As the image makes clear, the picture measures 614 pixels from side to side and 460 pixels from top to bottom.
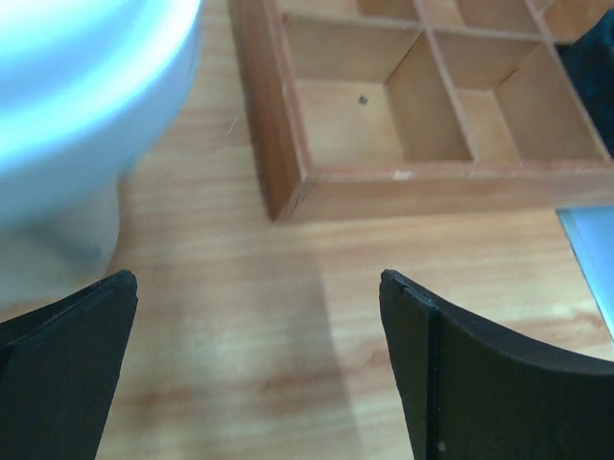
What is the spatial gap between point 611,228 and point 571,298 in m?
0.105

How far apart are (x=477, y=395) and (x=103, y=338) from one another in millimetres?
98

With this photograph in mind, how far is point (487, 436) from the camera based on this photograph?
78 millimetres

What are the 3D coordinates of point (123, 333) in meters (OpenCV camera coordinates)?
(-0.060, 0.034, 0.131)

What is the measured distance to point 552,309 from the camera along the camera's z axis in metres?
0.242

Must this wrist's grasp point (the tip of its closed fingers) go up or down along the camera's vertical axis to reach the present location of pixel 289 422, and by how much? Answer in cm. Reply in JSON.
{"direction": "down", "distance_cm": 6.2}

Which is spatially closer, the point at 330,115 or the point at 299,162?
the point at 299,162

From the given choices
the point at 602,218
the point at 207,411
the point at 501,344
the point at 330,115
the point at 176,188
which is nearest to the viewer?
the point at 501,344

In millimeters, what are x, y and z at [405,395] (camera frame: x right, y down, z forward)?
(29, 49, 125)

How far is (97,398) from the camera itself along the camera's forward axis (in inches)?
4.40

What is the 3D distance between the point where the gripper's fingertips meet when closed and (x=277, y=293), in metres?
0.046

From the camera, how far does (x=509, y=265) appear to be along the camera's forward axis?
244 millimetres

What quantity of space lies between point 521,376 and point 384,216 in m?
0.161

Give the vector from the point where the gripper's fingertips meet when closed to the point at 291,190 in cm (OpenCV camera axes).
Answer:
(1.1, -3.6, 3.0)

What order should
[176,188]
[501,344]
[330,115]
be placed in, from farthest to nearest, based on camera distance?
[330,115], [176,188], [501,344]

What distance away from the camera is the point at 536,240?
25.8 cm

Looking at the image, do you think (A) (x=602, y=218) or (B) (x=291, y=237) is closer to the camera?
(B) (x=291, y=237)

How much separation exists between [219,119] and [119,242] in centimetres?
8.5

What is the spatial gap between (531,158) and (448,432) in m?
0.222

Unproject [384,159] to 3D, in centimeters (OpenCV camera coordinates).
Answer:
(4.3, -4.0, 23.9)

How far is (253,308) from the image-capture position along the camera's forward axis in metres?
0.187

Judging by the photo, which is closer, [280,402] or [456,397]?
[456,397]

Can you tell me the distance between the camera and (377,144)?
0.242 meters

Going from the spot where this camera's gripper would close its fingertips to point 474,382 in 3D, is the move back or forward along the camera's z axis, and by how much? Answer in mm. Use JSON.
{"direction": "back", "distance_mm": 65}

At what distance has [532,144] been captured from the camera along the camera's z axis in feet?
0.872

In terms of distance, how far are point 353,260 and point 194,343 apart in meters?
0.088

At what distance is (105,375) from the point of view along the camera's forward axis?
0.385 feet
